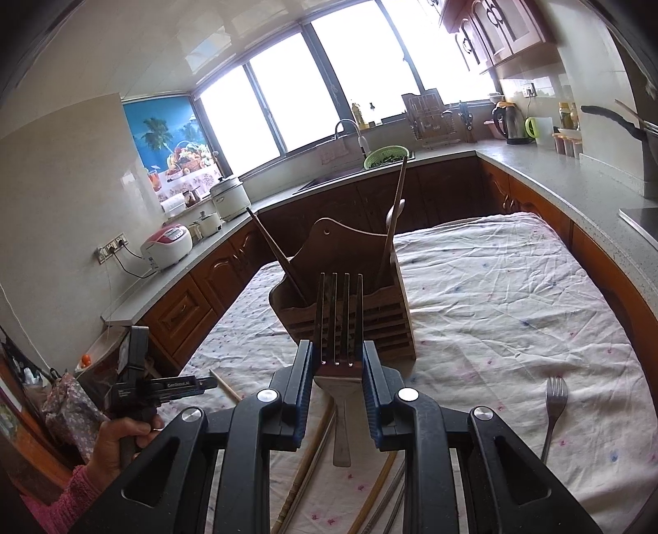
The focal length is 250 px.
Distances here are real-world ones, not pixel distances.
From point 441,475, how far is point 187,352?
128.6 cm

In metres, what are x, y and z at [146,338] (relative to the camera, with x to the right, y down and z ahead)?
(-0.253, 0.076, 0.267)

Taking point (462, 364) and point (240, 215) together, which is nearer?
point (462, 364)

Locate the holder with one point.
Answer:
[349,295]

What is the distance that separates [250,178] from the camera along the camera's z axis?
2194mm

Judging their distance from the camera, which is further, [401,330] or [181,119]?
[181,119]

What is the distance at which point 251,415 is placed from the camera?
0.063m

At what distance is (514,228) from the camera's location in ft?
1.444

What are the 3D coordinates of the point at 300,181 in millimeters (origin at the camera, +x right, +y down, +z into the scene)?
(-295, -863, 2047)

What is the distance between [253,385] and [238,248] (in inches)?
49.60

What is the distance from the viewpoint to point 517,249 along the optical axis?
39.0 centimetres

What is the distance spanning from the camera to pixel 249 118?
197.4 cm

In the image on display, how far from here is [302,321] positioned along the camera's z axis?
0.293 metres

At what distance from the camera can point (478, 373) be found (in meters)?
0.246

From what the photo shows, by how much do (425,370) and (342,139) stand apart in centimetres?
188.5

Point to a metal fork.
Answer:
(339, 390)

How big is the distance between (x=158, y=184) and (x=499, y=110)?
242.8 centimetres

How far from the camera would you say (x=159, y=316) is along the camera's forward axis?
3.080 ft

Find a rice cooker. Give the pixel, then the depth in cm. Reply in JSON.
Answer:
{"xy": [166, 246], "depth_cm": 116.8}

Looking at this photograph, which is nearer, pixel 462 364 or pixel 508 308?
pixel 462 364
